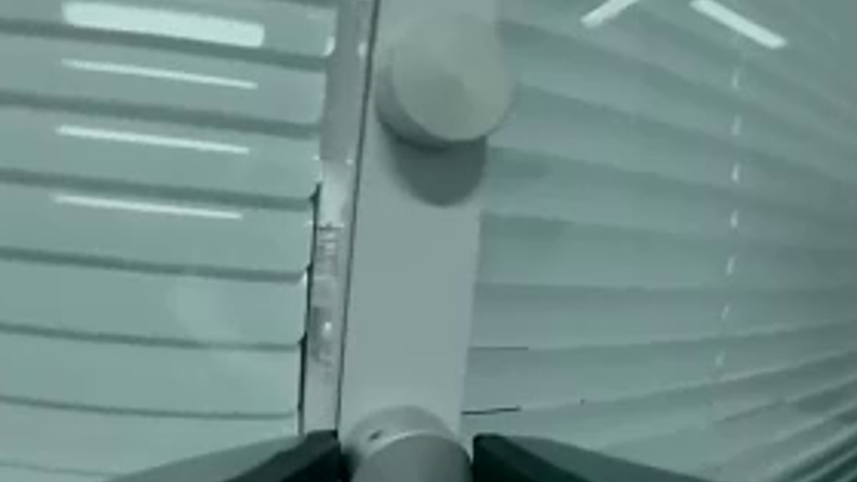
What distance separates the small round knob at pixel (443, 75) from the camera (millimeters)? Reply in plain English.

Measured from the camera, the small round knob at pixel (443, 75) is 101 millimeters away.

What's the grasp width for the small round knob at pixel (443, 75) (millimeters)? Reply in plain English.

The span of the small round knob at pixel (443, 75) from edge to edge is 30 millimeters.

